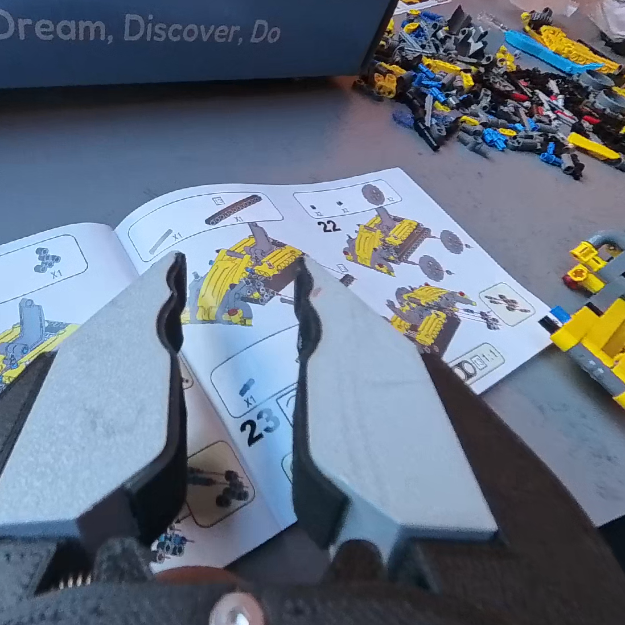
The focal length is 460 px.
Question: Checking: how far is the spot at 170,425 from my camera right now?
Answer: roughly 0.075 metres

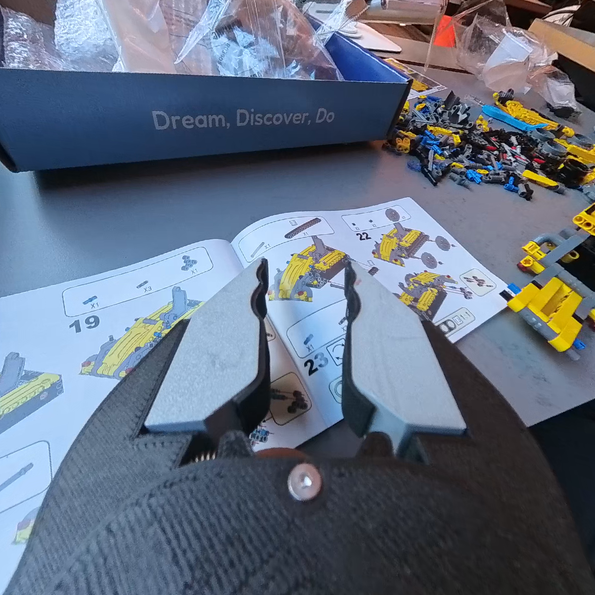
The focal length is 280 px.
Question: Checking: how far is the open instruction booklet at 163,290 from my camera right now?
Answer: roughly 0.157 metres

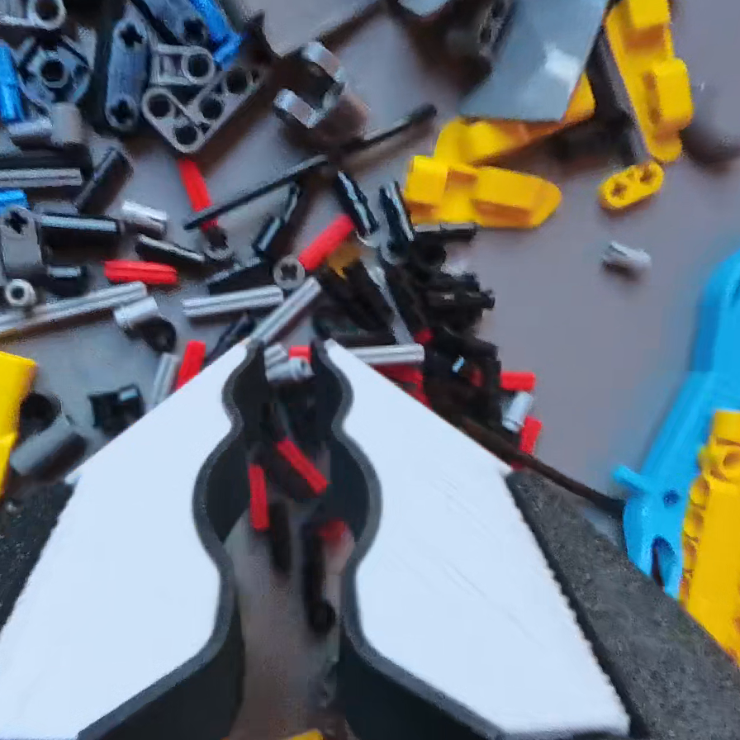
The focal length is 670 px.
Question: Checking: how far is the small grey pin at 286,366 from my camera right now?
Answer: roughly 0.156 metres

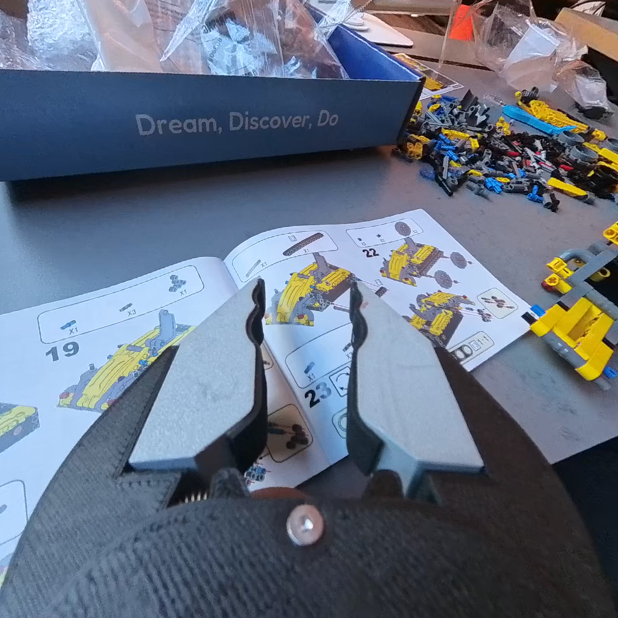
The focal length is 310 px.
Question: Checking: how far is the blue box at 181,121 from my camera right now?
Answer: roughly 0.190 metres

